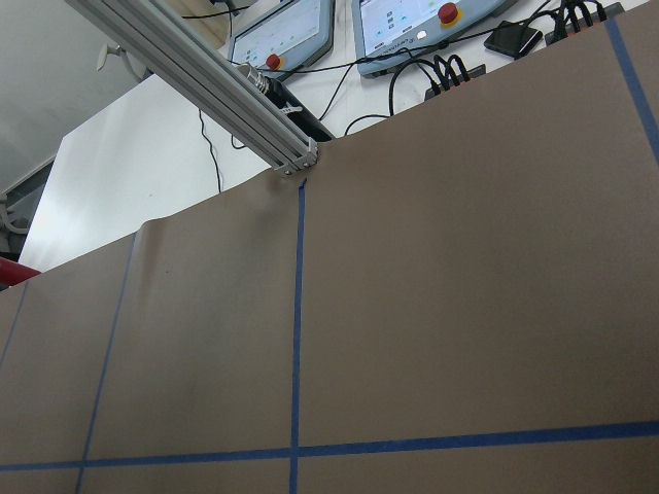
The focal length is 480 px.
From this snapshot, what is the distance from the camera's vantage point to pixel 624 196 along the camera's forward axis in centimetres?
41.7

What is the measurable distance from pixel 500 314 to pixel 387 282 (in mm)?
129

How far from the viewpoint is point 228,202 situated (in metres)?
0.758

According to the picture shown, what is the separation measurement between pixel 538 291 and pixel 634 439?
0.134 meters

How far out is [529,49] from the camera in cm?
66.2

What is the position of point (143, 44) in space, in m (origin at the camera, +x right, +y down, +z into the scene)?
(-0.195, -0.209, 0.495)

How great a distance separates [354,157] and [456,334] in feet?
0.925

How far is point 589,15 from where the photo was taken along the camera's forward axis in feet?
1.890

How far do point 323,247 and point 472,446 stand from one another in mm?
287

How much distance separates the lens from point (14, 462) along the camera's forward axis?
2.684ft

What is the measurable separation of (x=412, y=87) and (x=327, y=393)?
1.664ft

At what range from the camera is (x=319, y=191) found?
0.645m

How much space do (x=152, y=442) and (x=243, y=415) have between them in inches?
6.51

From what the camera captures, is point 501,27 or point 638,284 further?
point 501,27

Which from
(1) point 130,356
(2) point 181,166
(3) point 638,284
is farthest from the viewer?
(2) point 181,166

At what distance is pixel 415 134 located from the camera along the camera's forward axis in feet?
1.922

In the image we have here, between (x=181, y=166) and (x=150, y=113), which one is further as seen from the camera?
(x=150, y=113)

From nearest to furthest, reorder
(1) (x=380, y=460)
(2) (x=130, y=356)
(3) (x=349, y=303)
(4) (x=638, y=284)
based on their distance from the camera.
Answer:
(4) (x=638, y=284)
(1) (x=380, y=460)
(3) (x=349, y=303)
(2) (x=130, y=356)

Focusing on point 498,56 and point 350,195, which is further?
point 498,56

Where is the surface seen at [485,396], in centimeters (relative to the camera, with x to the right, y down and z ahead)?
(13.5, 13.3, 41.7)

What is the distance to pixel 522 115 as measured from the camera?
0.508 meters

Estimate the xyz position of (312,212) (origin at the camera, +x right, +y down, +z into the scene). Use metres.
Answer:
(-0.024, -0.044, 0.637)

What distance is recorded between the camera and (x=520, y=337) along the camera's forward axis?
420mm
